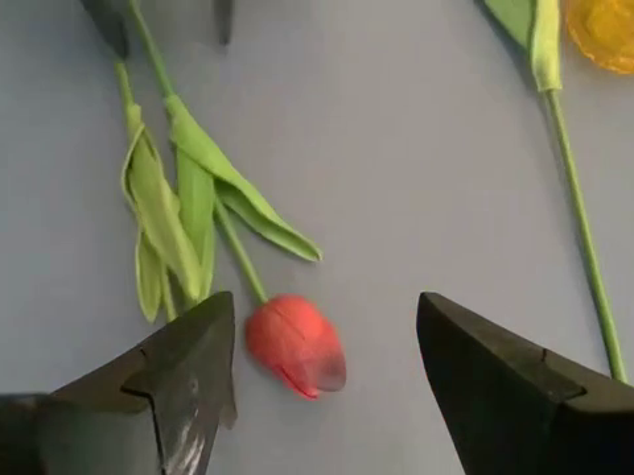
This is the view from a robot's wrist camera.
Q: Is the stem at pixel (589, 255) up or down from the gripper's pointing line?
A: Down
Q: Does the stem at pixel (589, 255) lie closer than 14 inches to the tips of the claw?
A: Yes
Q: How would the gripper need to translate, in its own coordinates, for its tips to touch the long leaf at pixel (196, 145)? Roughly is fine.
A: 2 inches left; 1 inch up; 4 inches forward
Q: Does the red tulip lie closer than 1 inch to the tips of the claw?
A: No
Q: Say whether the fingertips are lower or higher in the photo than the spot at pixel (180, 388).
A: Higher
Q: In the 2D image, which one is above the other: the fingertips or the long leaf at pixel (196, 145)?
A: The long leaf at pixel (196, 145)
